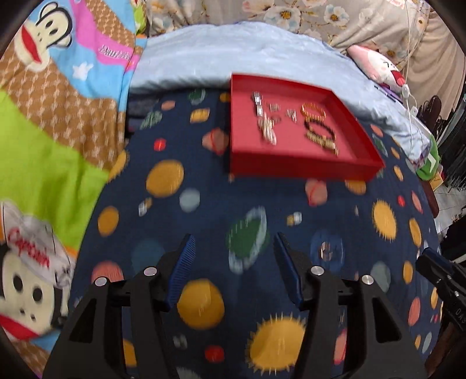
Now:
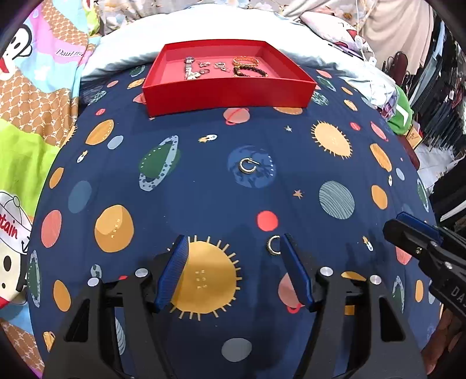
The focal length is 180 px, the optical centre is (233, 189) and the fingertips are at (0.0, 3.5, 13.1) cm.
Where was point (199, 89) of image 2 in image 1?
[288, 163]
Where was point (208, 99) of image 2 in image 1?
[294, 171]
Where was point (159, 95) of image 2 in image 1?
[248, 161]
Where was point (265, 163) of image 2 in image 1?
[338, 249]
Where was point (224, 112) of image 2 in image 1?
[305, 188]
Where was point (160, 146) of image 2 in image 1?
[248, 222]
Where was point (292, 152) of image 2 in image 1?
[357, 238]
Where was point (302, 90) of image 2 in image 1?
[372, 172]
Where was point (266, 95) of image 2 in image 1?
[341, 172]
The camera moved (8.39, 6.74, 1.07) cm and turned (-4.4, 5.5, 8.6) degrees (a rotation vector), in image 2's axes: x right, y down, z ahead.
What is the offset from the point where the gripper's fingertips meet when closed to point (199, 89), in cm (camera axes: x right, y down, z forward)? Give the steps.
Same point in image 1: (288, 163)
Lens distortion: too large to triangulate
Depth by eye ≈ 19.5 cm
Right of the camera ≈ -4.1 cm
Down from the camera ≈ -12.4 cm
Offset = (right, down, depth) − fingertips = (-4.1, -12.4, 19.5) − (0.0, 3.5, 13.1) = (-4.1, -15.9, 6.4) cm
Between the fingers? no
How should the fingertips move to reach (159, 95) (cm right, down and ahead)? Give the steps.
Same point in image 1: (248, 161)
Lens distortion: too large to triangulate
Depth by eye ≈ 18.8 cm
Right of the camera ≈ -9.2 cm
Down from the camera ≈ -11.7 cm
Offset = (right, down, depth) − fingertips = (-9.2, -11.7, 18.8) − (0.0, 3.5, 13.1) = (-9.2, -15.2, 5.7) cm
Between the fingers? no
